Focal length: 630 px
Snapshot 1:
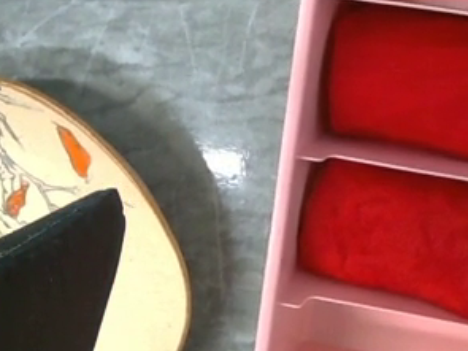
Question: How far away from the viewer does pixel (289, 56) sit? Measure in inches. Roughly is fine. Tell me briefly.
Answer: 12 inches.

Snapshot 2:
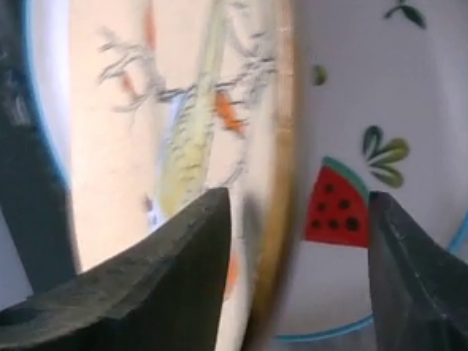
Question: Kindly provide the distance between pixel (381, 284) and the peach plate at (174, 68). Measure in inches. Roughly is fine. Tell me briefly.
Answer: About 4 inches apart.

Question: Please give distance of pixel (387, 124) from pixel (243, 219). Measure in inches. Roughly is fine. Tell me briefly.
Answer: Best guess: 3 inches.

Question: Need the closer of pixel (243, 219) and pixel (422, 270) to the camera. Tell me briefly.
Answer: Pretty sure it's pixel (422, 270).

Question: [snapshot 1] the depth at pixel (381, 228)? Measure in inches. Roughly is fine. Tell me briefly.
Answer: Depth: 9 inches.

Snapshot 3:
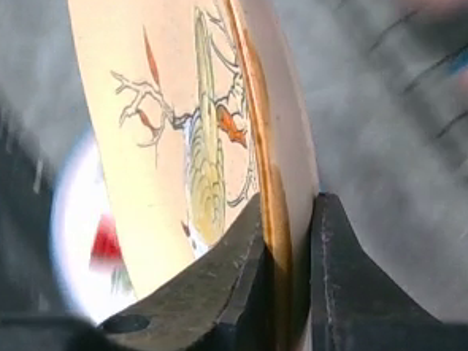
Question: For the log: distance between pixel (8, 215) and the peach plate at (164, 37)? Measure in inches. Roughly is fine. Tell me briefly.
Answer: 14 inches or so.

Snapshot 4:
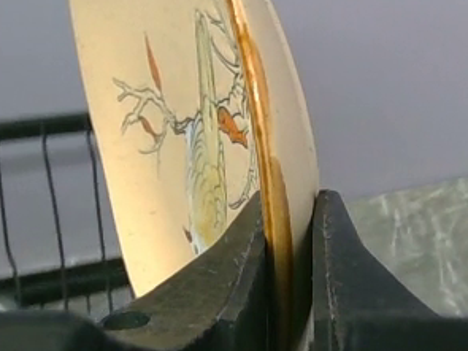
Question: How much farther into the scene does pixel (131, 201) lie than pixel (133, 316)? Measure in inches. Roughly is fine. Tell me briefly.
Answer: by 6 inches

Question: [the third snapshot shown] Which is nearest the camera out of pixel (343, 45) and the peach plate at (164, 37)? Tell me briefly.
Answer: The peach plate at (164, 37) is nearer the lens.

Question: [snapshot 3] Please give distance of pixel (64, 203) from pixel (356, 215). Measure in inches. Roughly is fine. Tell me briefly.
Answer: roughly 9 inches

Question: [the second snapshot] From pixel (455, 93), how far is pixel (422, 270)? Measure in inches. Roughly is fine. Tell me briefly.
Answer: Around 5 inches.

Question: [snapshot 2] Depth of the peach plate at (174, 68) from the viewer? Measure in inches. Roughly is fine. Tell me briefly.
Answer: Around 7 inches.

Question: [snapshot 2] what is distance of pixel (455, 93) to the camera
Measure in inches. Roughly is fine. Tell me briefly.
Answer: Maybe 8 inches.

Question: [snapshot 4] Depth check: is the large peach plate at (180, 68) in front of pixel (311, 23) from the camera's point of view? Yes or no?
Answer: yes

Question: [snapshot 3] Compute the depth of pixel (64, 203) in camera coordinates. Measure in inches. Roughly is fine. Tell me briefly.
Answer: About 19 inches.

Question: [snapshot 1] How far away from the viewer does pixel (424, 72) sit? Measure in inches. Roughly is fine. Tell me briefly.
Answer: It's about 9 inches away.

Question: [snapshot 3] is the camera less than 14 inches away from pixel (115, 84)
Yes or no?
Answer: yes

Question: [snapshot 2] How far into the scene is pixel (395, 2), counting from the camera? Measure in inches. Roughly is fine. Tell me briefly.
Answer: 8 inches or so.

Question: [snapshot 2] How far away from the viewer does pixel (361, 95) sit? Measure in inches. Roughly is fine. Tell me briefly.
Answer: 8 inches or so.

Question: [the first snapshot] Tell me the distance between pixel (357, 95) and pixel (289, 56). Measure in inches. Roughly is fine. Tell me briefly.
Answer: Around 3 inches.

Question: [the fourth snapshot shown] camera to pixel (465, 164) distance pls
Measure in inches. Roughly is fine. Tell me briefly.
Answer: It's roughly 26 inches from the lens.

